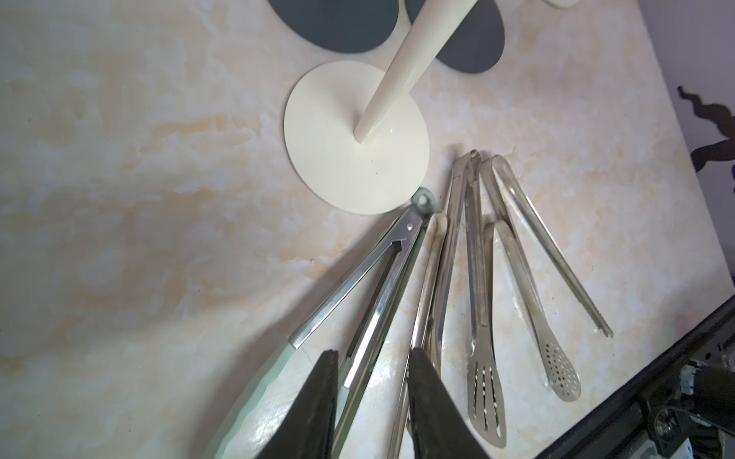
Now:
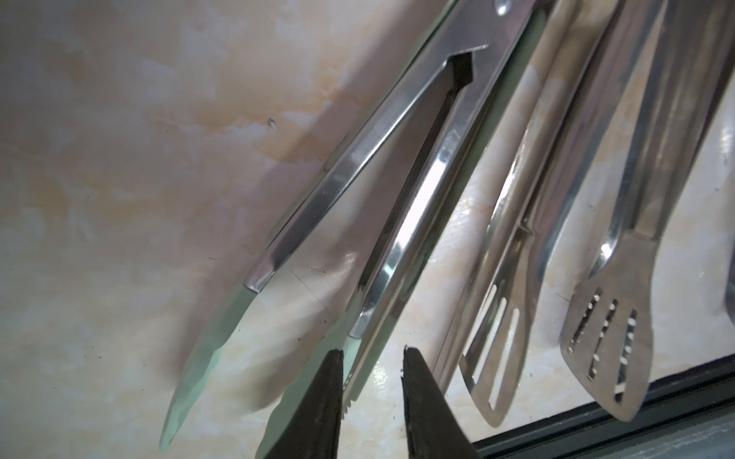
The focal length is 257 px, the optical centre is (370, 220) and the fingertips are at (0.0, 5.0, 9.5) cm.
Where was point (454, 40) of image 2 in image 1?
[394, 235]
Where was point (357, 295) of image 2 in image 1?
[346, 360]
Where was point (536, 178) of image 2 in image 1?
[432, 295]
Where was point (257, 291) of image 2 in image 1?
[296, 348]
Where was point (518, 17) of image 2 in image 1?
[415, 230]
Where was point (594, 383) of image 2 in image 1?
[488, 432]
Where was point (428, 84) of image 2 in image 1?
[385, 250]
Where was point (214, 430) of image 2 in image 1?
out of view
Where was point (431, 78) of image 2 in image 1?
[386, 248]
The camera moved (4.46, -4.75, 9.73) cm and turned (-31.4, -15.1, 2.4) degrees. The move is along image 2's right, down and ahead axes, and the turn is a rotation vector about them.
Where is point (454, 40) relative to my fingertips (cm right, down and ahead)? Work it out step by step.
In image 1: (394, 235)
Lens distortion: small, but non-square pixels can throw off triangulation
Depth by eye ≈ 8.2 cm
Right of the camera ≈ 2.7 cm
Down from the camera ≈ -5.4 cm
Offset = (right, down, depth) − fingertips = (2.7, -5.4, 8.2) − (0.0, 5.0, 9.5) = (2.7, -10.4, -1.3) cm
If I closed now, would that point be between the fingertips? no
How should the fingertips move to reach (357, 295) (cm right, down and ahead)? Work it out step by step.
In image 1: (346, 360)
Lens distortion: small
Without the rotation = (346, 360) rotated by (31.4, 15.1, -2.4) degrees = (417, 207)
Shift in y = 207 − 295 = -88 px
Pixels from centre = 207 − 220 = -13 px
Depth = (focal length × move down − pixels from centre × move ahead) ÷ shift = (257 × (-4.75) − (-13) × 9.73) ÷ (-88) = (-1220.75 − (-126.49)) ÷ (-88) = -1094.26 ÷ (-88) = 12.4 cm
Right of the camera ≈ -0.6 cm
Down from the camera ≈ 3.4 cm
Offset = (right, down, depth) − fingertips = (-0.6, 3.4, 12.4) − (0.0, 5.0, 9.5) = (-0.6, -1.6, 2.9) cm
If I closed now, would that point be between the fingertips? no
